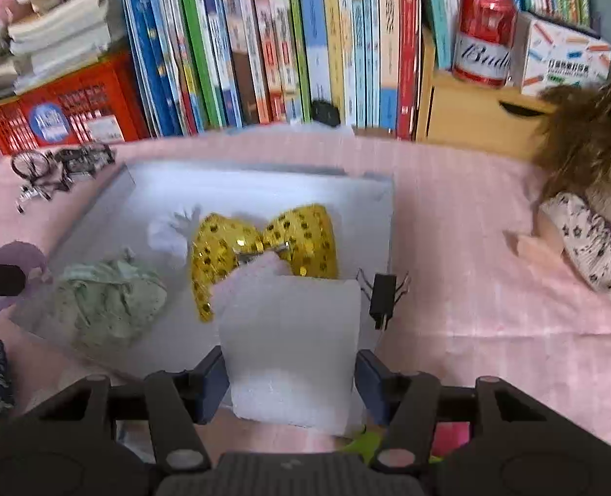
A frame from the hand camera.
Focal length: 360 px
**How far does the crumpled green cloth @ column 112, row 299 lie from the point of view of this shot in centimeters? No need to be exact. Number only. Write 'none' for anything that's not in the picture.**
22

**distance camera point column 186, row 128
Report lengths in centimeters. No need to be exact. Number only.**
47

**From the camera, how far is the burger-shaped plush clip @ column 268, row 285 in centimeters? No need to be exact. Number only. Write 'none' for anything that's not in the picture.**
none

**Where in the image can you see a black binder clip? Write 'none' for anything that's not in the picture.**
column 381, row 294

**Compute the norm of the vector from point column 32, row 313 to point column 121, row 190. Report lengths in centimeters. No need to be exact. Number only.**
18

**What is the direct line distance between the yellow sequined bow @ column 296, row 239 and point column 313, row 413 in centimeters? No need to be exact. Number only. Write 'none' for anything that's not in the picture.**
15

